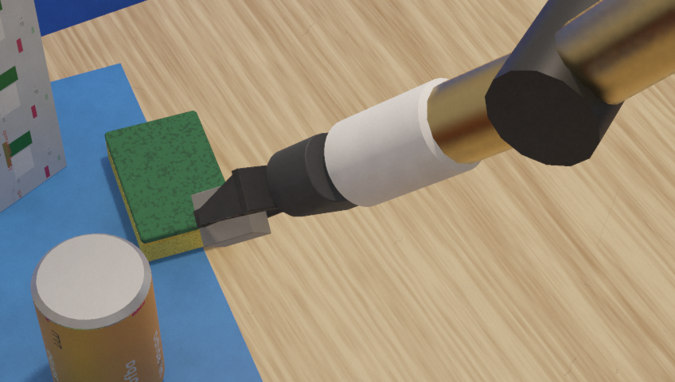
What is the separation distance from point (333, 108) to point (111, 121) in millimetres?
175

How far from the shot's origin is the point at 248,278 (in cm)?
102.0

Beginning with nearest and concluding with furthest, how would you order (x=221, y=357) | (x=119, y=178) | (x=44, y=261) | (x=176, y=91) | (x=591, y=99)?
(x=591, y=99)
(x=44, y=261)
(x=221, y=357)
(x=119, y=178)
(x=176, y=91)

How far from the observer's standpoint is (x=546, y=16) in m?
0.647

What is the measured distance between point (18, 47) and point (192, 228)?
0.568 ft

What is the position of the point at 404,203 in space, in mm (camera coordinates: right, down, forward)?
(50, 9, 1067)

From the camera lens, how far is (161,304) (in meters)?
1.004

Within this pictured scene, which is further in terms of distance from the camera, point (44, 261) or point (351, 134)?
point (44, 261)

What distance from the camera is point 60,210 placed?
1059mm

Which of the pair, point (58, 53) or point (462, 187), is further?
point (58, 53)

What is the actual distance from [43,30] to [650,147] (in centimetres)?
62.2

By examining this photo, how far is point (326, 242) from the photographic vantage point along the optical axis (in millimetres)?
1042

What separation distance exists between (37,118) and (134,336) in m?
0.221

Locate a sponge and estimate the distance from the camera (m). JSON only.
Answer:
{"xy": [163, 180], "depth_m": 1.042}

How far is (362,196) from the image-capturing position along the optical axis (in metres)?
0.732

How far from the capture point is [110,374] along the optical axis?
0.900 meters

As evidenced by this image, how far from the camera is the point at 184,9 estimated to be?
3.951 feet

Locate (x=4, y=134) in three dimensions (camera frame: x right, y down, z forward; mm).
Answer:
(-235, -40, 1012)
